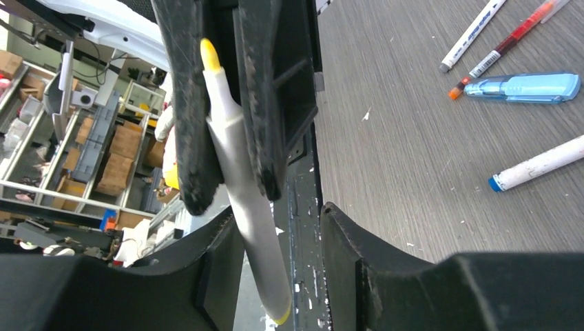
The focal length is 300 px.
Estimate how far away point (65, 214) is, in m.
3.067
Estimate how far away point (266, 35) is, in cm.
8.5
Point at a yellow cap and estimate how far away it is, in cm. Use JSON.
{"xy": [209, 56], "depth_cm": 7.7}
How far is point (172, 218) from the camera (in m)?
0.933
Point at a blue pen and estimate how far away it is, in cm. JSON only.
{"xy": [550, 87], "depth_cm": 24.7}
